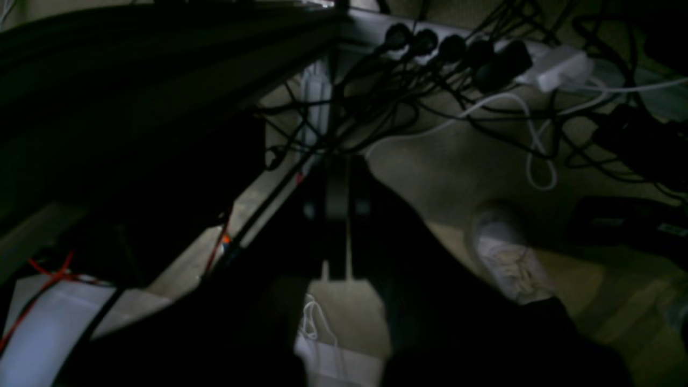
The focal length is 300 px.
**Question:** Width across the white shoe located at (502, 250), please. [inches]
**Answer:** 4.0 in.

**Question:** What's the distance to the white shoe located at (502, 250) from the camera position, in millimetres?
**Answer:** 641 mm.

